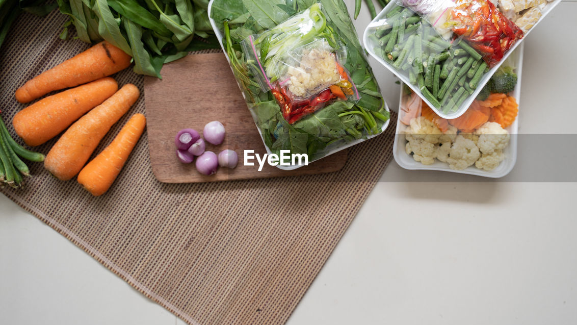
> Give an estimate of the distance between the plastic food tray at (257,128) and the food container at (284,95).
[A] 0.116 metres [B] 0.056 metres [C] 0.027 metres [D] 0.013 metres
[A] 0.116 metres
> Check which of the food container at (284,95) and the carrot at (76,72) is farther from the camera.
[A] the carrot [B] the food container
[A] the carrot
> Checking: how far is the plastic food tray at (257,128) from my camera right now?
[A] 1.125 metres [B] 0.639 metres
[B] 0.639 metres
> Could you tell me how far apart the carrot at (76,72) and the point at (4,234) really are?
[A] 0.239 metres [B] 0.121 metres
[A] 0.239 metres
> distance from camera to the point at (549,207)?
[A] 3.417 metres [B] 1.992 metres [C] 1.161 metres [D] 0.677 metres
[D] 0.677 metres
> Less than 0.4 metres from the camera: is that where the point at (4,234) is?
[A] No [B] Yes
[A] No
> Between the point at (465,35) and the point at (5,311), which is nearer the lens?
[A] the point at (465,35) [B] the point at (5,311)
[A] the point at (465,35)
